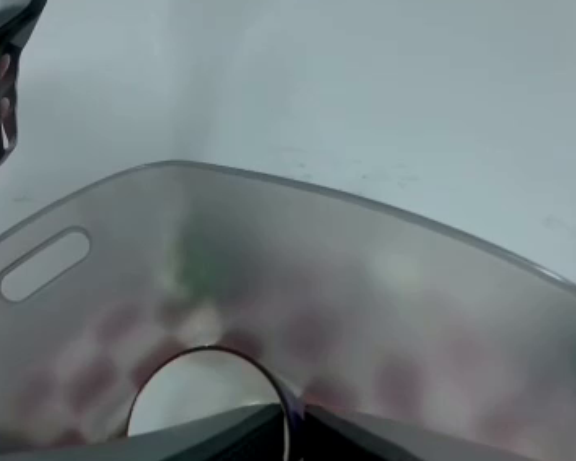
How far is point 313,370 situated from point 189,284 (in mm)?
218

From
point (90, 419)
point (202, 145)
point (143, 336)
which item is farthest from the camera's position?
point (202, 145)

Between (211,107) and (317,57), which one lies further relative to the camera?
(211,107)

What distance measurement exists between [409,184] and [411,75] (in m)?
0.141

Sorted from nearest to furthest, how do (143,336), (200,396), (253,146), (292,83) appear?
(200,396)
(143,336)
(292,83)
(253,146)

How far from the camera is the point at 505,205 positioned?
25.4 centimetres

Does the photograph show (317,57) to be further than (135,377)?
Yes

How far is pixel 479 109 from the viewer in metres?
0.236

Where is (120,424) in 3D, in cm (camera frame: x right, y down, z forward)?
(-20.6, 21.9, 20.1)

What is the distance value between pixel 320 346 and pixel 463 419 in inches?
7.97

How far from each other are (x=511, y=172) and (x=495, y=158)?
2.7 centimetres

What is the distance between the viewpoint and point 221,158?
0.528 metres

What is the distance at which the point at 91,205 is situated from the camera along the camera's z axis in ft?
0.576

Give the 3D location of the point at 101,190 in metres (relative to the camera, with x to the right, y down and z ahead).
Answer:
(-0.154, -0.039, 0.180)

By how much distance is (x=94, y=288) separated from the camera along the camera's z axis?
20.6 centimetres

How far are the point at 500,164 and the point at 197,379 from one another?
370 millimetres

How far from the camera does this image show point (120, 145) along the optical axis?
52.5 centimetres

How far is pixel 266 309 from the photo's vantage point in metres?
0.278

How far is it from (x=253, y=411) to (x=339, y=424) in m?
0.034

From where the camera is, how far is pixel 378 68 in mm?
287

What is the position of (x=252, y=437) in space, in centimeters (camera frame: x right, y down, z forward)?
(-1.3, 6.7, 6.2)

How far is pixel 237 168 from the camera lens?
51.0cm

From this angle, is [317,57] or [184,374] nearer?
[184,374]
